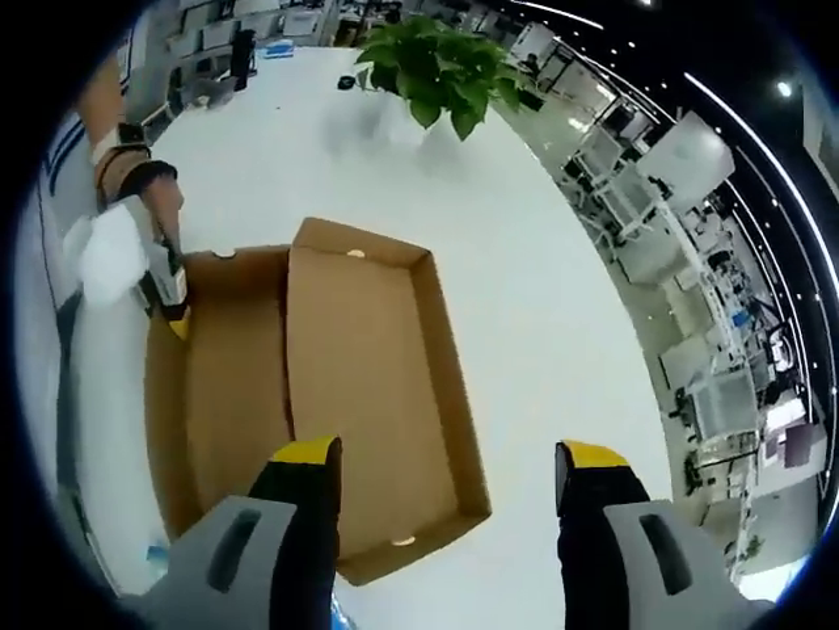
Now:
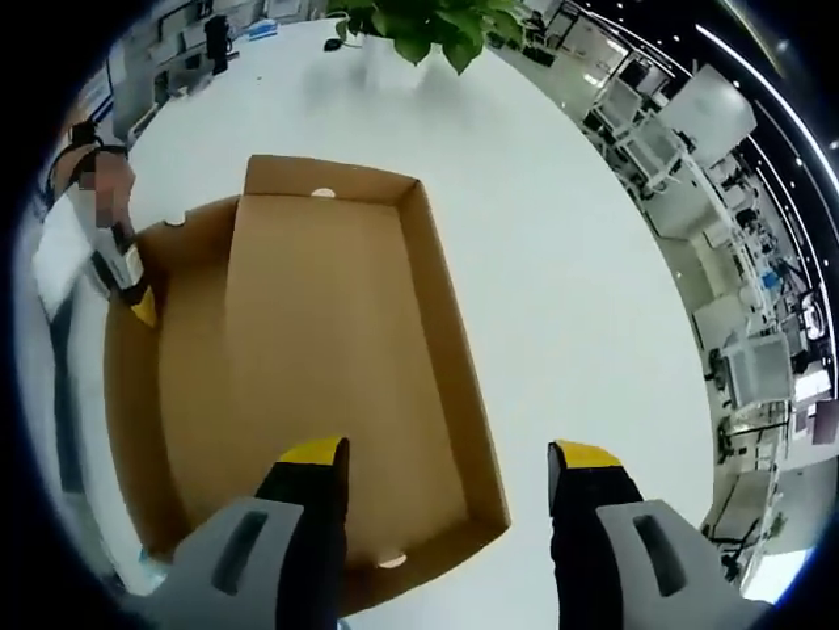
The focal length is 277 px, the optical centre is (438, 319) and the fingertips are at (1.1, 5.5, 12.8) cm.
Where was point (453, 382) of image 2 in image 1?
[451, 407]
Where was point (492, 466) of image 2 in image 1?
[478, 467]
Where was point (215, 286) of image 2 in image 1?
[252, 317]
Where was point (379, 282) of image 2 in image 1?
[397, 331]
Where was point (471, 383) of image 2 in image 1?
[464, 408]
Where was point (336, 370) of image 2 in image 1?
[368, 395]
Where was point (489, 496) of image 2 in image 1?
[475, 489]
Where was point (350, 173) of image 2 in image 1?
[378, 242]
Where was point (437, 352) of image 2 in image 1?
[438, 385]
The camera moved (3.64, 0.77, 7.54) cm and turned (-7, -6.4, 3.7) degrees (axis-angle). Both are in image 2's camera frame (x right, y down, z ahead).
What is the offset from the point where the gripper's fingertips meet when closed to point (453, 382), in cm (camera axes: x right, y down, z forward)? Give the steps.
In image 1: (451, 407)
Lens distortion: small
With the camera's turn undone = (451, 407) rotated by (7, 6.4, -3.7) degrees = (486, 370)
Parallax in x = 486 - 453 = 33 px
Pixels from centre = 486 - 438 = 48 px
Depth = (focal length · move right - pixels from centre · move ahead) / parallax = (277 · 3.64 - 48 · 7.54) / 33 = (1008.28 - 361.92) / 33 = 646.36 / 33 = 19.6 cm
Right of the camera = (x - centre x) · depth / focal length = (453 - 438) · 19.6 / 277 = 1.1 cm
Down from the camera = (y - centre y) · depth / focal length = (382 - 319) · 19.6 / 277 = 4.5 cm
Offset = (right, down, depth) - fingertips = (1.1, 4.5, 19.6) - (1.1, 5.5, 12.8) = (0.0, -1.0, 6.8) cm
Between the fingers? no
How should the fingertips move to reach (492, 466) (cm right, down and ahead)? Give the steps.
In image 1: (478, 467)
Lens distortion: too large to triangulate
Estimated depth ≈ 17.4 cm
Right of the camera ≈ 3.8 cm
Down from the camera ≈ 10.4 cm
Offset = (right, down, depth) - fingertips = (3.8, 10.4, 17.4) - (1.1, 5.5, 12.8) = (2.7, 4.9, 4.6) cm
Between the fingers? no
